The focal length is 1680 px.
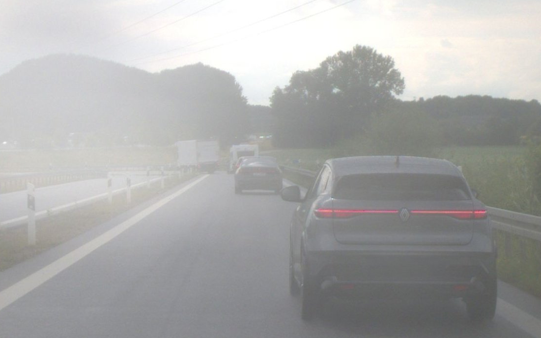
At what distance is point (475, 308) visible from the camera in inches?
556

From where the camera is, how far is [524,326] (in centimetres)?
1423

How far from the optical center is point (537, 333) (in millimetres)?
14430

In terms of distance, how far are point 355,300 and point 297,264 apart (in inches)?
22.8

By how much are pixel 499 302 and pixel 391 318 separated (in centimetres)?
91

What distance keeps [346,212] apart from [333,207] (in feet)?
0.91

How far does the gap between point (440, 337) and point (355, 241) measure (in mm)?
1055

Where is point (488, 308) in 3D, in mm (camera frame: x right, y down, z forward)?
(1823, 1162, 14165)

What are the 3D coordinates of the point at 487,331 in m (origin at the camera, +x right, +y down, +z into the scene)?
(1.81, 1.35, 14.11)

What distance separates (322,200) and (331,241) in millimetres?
362

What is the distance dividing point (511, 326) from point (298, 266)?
184cm

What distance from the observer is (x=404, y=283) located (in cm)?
1408

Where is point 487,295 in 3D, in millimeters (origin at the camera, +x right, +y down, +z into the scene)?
(1809, 1054, 14128)

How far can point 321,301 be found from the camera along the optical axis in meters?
14.1

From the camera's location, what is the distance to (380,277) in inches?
556

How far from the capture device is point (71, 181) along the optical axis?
29.0 metres

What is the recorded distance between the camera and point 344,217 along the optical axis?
14238 millimetres

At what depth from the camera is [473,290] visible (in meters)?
14.1
